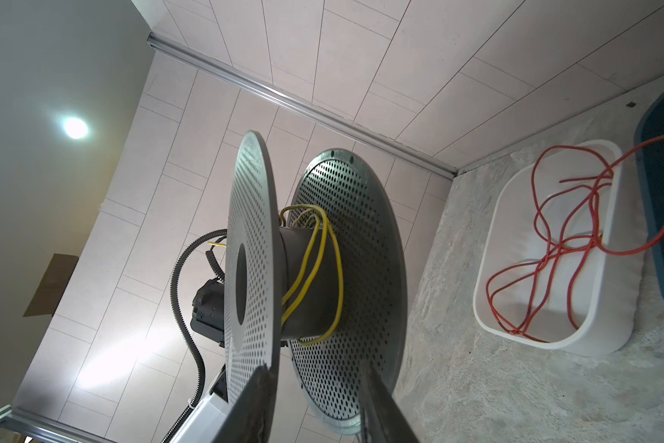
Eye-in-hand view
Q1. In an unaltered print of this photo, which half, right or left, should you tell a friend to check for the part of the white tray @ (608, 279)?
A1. Right

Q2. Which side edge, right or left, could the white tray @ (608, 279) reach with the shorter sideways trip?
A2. Right

